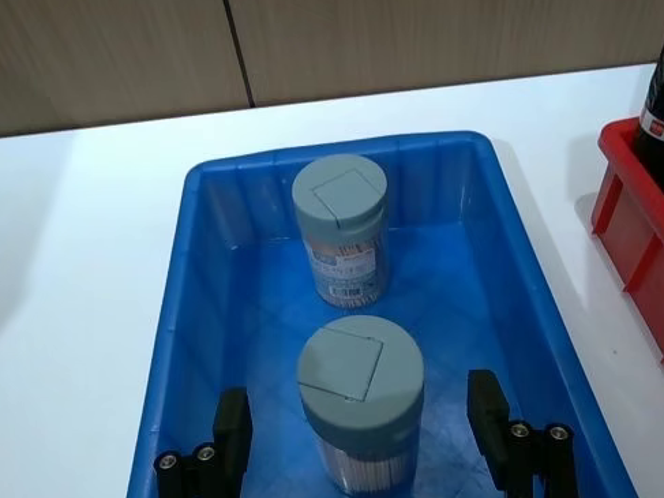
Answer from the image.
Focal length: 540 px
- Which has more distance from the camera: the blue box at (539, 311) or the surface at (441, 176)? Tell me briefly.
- The surface at (441, 176) is further.
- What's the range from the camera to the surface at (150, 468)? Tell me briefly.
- Close to 190 mm.
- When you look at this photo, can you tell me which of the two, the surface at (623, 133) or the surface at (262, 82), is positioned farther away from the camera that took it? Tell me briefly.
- The surface at (262, 82), by depth.
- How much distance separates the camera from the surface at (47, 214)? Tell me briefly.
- About 401 mm from the camera.
